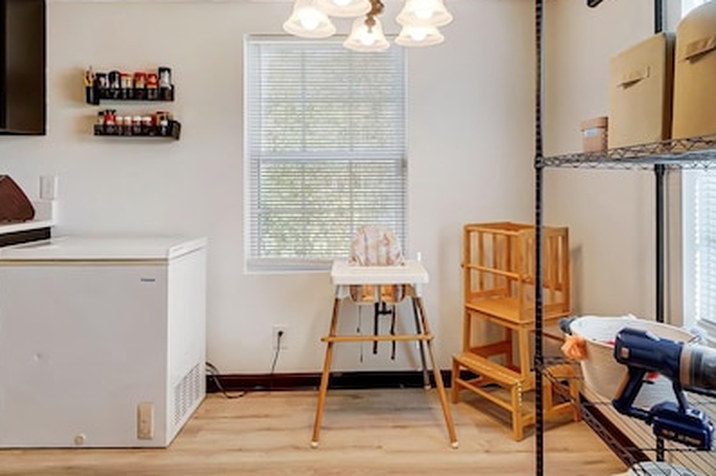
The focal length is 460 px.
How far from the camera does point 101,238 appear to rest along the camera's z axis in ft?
8.36

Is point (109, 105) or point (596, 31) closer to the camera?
point (596, 31)

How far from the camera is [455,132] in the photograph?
2.59 meters

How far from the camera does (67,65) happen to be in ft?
8.40

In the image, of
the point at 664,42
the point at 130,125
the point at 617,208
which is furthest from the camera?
the point at 130,125

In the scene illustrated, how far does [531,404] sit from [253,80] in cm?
228

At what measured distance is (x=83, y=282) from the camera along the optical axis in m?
2.05

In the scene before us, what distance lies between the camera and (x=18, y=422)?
212 centimetres

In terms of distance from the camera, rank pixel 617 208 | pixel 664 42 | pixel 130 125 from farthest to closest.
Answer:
pixel 130 125, pixel 617 208, pixel 664 42

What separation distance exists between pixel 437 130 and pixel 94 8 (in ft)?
6.74

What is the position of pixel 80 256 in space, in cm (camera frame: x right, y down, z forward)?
(-121, 7, 205)

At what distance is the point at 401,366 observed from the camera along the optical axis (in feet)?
8.87

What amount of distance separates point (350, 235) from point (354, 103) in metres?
0.77

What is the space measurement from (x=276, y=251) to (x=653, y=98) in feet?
6.71

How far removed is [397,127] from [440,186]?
1.41 ft

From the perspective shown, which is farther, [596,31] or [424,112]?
[424,112]

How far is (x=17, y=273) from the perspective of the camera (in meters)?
2.05

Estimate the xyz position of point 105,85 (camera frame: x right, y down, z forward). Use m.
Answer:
(-1.37, -0.84, 2.47)

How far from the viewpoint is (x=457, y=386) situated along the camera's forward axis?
2.47 metres

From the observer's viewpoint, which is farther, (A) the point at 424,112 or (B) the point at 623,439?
(A) the point at 424,112

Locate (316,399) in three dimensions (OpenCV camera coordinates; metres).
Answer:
(-0.22, 0.86, 2.57)

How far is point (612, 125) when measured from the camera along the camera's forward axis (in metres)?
1.36

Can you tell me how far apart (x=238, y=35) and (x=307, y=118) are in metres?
0.60
